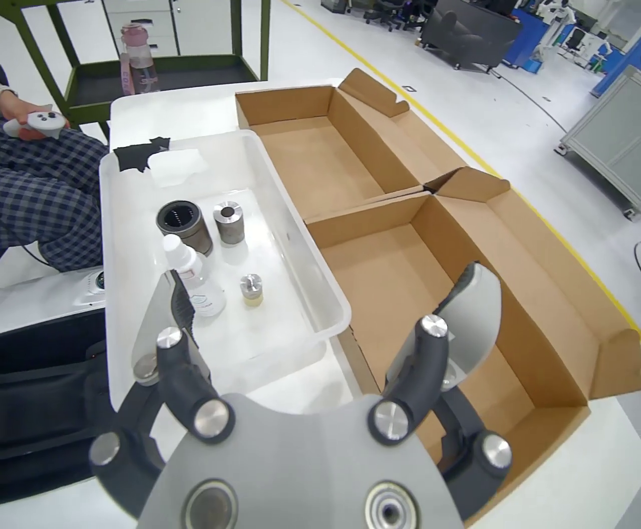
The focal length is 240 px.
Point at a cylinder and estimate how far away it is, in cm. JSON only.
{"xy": [230, 223], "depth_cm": 31.2}
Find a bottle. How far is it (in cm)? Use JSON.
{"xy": [192, 280], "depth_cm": 22.3}
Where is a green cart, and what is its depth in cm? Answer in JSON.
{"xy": [194, 63], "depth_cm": 96.5}
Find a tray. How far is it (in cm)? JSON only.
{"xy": [295, 221], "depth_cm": 26.5}
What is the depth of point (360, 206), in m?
0.331
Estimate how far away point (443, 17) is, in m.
2.715
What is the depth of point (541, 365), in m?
0.267
